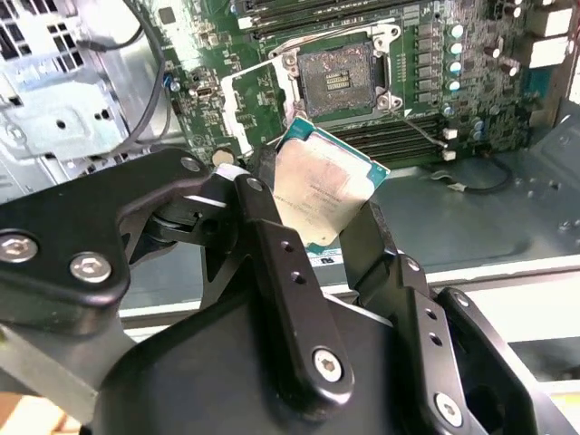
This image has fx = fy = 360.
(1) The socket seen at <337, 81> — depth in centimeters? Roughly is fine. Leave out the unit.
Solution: 29
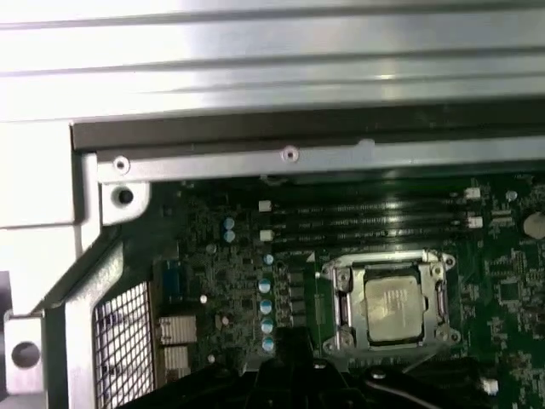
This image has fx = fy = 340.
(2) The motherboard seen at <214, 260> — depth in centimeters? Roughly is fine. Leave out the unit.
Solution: 25
